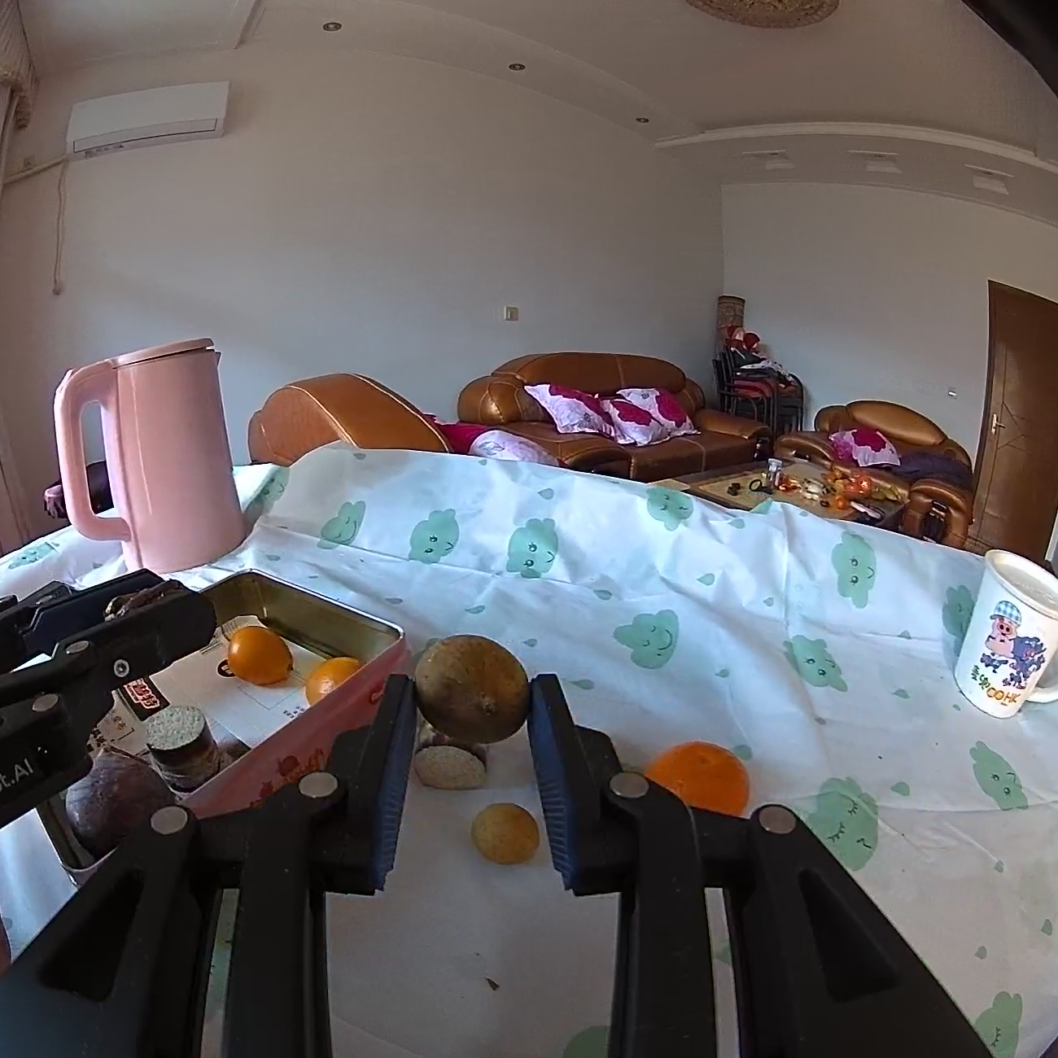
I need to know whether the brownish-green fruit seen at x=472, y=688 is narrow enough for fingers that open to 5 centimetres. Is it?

yes

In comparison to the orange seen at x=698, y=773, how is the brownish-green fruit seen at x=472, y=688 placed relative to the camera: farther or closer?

closer

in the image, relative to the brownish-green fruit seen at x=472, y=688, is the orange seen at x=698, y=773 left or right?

right

